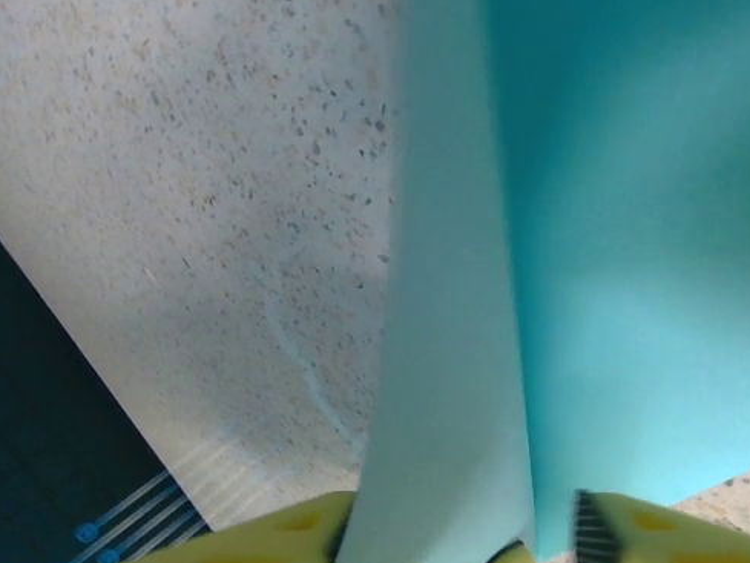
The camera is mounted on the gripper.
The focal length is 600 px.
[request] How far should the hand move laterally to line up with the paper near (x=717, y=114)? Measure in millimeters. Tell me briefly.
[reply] Should be 37 millimeters to the right.
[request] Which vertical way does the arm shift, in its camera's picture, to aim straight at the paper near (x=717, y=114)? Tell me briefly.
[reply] Looks like up.
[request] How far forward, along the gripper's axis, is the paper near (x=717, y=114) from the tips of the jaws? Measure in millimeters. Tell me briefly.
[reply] Around 27 millimeters to go.
